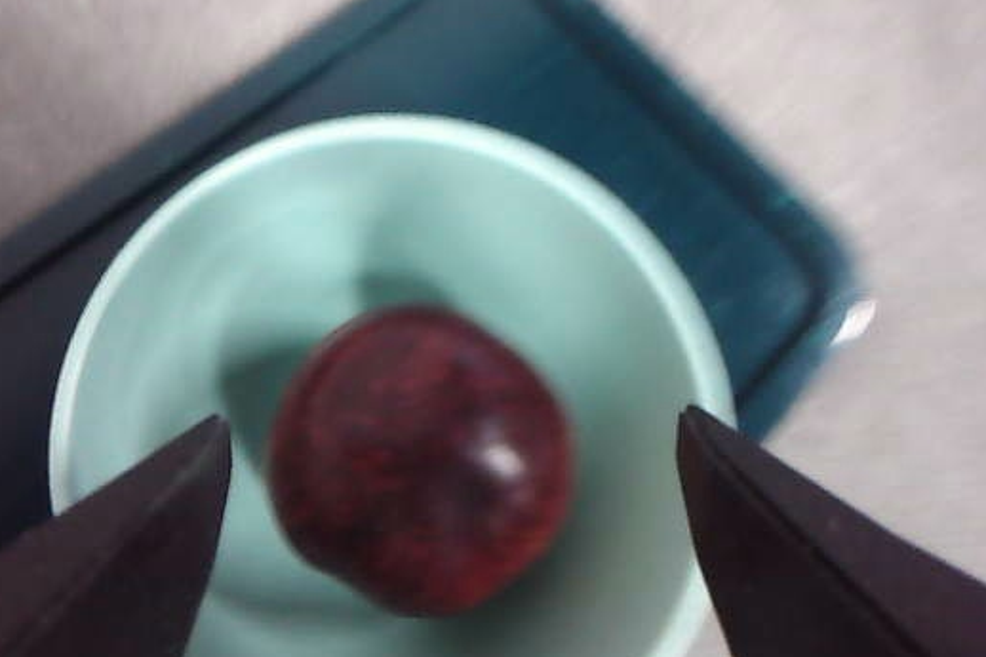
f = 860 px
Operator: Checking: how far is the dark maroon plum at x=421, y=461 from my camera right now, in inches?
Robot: Around 6.0 in
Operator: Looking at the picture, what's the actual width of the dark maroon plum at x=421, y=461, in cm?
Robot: Around 5.7 cm
